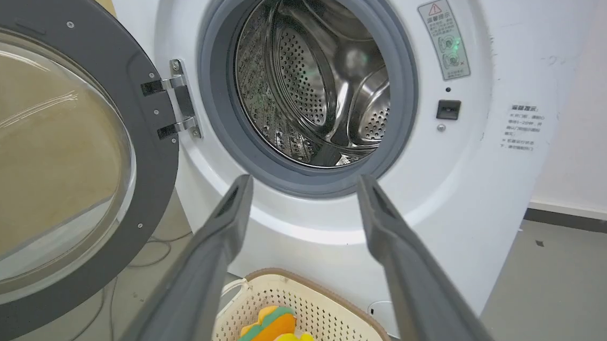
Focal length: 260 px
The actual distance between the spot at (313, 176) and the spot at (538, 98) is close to 30 centimeters.
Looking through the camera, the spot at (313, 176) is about 45 centimeters away.
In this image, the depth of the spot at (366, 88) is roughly 69 centimeters.
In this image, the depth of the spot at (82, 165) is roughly 35 centimeters.
